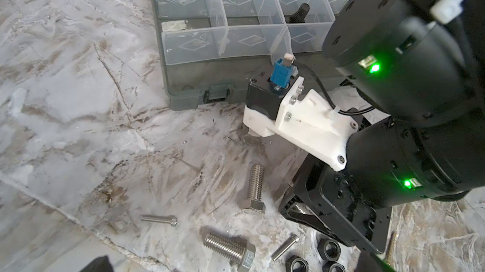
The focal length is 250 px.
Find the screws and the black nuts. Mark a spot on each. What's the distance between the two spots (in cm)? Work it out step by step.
Screws: at (230, 249), depth ≈ 24.3 cm
Black nuts: at (296, 268), depth ≈ 26.4 cm
Offset in the image plane ≈ 7.5 cm
Depth offset = 26.4 − 24.3 = 2.1 cm
Straight-line distance = √(offset in the image plane² + depth offset²) = √(7.5² + 2.1²) = 7.8 cm
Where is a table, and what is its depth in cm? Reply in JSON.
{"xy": [3, 90], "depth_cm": 25.6}
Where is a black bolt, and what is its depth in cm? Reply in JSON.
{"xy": [298, 13], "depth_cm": 36.1}
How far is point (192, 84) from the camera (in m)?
0.31
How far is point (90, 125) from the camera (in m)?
0.26
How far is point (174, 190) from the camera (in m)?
0.26
